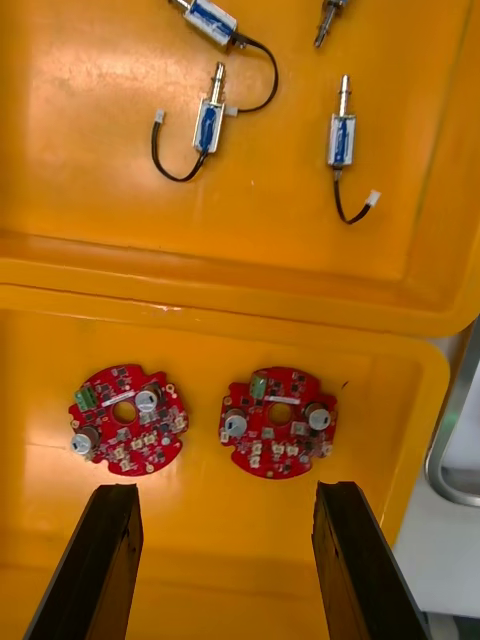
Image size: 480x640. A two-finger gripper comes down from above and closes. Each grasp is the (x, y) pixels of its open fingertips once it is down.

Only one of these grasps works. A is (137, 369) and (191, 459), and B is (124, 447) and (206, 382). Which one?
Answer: A

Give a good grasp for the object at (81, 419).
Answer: [[144, 365], [183, 462]]

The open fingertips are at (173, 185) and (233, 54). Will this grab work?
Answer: No

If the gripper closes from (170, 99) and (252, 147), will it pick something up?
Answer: Yes

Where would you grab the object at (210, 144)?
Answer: [[181, 113], [239, 139]]

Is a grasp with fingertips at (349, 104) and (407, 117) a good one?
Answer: No

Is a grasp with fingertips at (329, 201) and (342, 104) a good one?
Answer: No

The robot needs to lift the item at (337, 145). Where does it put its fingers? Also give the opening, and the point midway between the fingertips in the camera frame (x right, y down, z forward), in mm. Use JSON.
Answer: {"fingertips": [[307, 155], [364, 153]], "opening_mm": 38, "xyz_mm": [70, -103, 260]}

